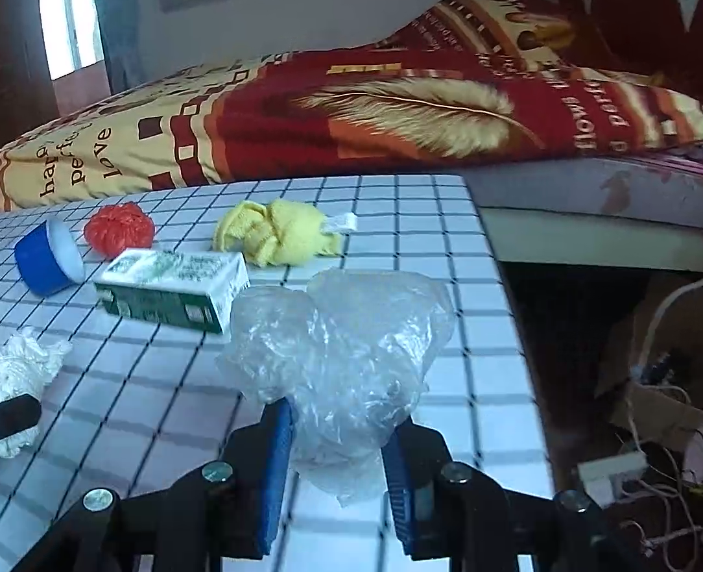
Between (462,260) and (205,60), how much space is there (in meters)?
2.032

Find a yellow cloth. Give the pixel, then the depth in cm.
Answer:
[277, 232], 32.1 cm

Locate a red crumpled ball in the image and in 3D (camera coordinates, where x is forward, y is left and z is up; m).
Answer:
(119, 229), at (0.361, 0.241, 0.060)

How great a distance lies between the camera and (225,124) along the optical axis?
1.750ft

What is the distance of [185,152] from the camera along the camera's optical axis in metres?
0.542

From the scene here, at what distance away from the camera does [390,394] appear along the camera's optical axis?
0.099 metres

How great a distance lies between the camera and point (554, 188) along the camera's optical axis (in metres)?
0.538

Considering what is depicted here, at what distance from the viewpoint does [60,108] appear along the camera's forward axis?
6.950 feet

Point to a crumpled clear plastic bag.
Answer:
[342, 359]

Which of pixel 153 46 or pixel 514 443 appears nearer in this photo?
pixel 514 443

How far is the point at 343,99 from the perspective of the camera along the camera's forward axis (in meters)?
0.533

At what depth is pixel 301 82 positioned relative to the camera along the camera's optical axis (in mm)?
621

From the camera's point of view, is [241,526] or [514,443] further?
[514,443]

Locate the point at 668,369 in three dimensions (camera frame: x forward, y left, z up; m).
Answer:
(0.660, -0.706, -0.178)

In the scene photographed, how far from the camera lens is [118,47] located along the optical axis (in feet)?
5.151

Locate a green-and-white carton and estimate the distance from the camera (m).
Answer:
[172,290], 0.266 m

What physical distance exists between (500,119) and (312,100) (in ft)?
0.892

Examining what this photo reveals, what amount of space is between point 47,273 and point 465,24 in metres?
1.443

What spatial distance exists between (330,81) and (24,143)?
0.778m

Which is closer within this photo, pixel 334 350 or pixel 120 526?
pixel 120 526

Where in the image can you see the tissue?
(17, 372)

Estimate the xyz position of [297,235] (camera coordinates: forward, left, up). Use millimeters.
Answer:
(318, 44, 41)
